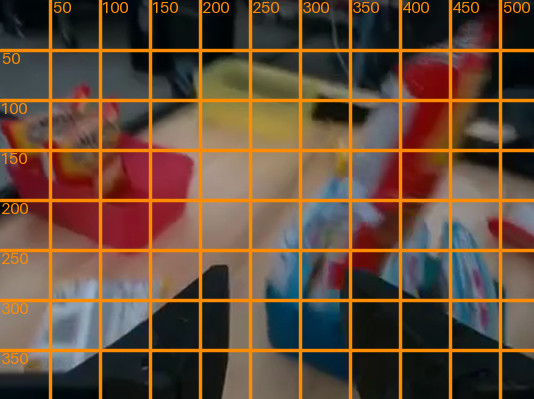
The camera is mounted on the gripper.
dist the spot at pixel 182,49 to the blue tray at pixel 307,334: 123.9 in
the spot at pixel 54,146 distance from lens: 17.0 in
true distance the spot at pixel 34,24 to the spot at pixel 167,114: 147.6 in
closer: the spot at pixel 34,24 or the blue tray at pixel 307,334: The blue tray at pixel 307,334
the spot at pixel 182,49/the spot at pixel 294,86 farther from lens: The spot at pixel 182,49
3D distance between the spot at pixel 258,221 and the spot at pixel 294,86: 12.7 in
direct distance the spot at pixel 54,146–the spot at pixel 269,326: 10.5 in
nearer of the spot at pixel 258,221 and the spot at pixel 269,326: The spot at pixel 269,326
